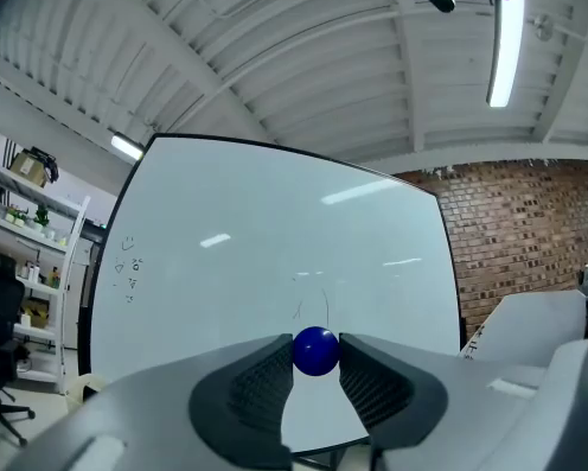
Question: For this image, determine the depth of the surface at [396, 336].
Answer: ~16.1 inches

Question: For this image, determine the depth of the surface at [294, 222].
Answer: ~18.5 inches

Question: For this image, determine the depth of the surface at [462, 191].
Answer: ~45.6 inches

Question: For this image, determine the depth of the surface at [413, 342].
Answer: ~16.1 inches

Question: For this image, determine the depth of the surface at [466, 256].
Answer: ~39.8 inches

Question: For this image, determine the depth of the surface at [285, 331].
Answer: ~14.6 inches

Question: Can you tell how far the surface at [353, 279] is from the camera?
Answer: ~17.5 inches

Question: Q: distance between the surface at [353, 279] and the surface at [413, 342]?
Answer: ~11.1 inches

